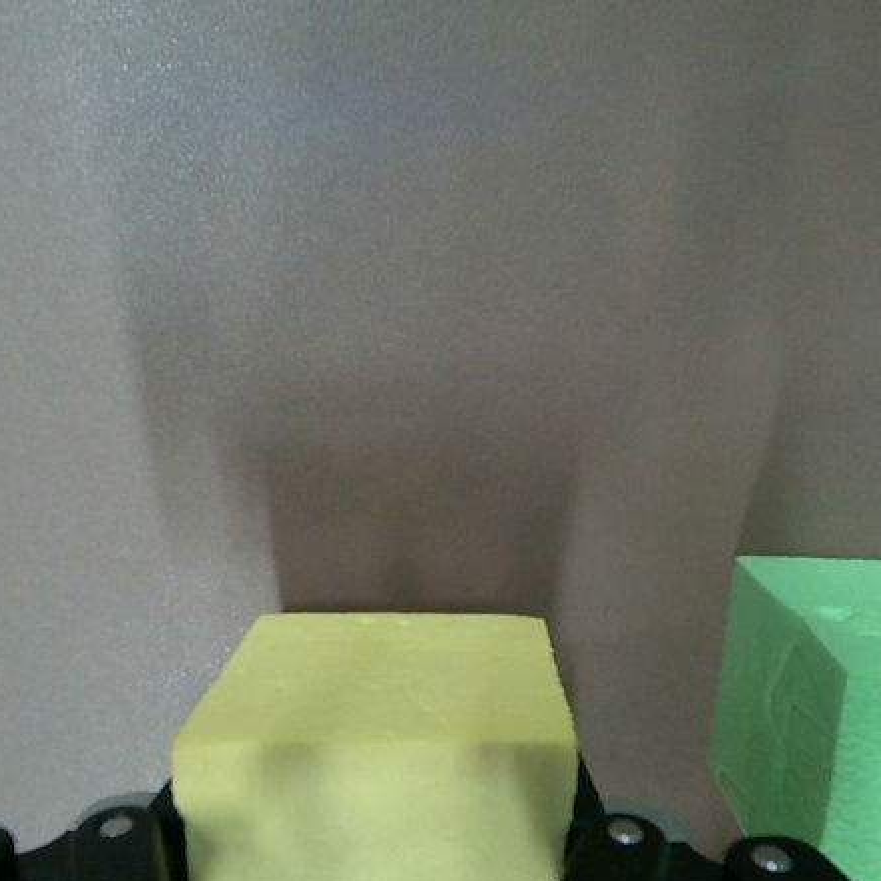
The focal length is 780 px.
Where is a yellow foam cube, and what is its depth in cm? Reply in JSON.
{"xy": [375, 766], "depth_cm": 11.4}
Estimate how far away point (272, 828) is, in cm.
11.6
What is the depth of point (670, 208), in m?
0.17
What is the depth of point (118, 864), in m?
0.10
